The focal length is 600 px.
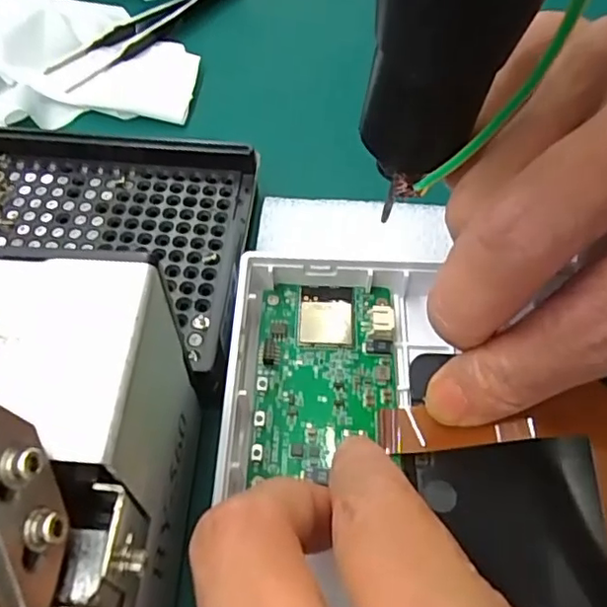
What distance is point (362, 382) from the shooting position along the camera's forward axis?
172 millimetres

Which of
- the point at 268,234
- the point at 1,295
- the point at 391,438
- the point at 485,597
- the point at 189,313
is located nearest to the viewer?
the point at 485,597

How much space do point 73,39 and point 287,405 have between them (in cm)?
20.2

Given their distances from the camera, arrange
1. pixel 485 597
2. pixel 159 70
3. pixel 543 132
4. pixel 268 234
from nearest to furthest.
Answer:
pixel 485 597, pixel 543 132, pixel 268 234, pixel 159 70

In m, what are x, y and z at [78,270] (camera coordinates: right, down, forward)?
(-0.042, -0.006, 0.111)

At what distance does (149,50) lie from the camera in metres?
0.27

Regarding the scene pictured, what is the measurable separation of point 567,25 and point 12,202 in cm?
18.1

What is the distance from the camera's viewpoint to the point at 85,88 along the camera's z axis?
256mm

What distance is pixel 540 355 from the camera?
0.13 meters

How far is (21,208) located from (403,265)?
133 mm

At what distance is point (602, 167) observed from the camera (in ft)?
0.37

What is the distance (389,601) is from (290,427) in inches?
3.14

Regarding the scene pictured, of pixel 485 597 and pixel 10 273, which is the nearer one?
pixel 485 597

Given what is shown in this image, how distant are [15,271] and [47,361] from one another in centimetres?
2.0

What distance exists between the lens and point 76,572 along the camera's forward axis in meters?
0.09

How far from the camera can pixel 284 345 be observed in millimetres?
178

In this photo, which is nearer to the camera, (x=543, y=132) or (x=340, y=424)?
(x=543, y=132)

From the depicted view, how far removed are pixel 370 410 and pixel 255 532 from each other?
0.231ft

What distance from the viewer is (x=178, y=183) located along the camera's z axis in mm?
214

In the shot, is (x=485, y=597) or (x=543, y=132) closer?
(x=485, y=597)

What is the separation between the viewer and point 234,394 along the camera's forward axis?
0.523 feet

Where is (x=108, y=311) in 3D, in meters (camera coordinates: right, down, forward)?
(-0.036, 0.001, 0.109)

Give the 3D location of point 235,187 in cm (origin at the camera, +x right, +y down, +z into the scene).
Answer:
(-2.5, -4.2, 21.4)
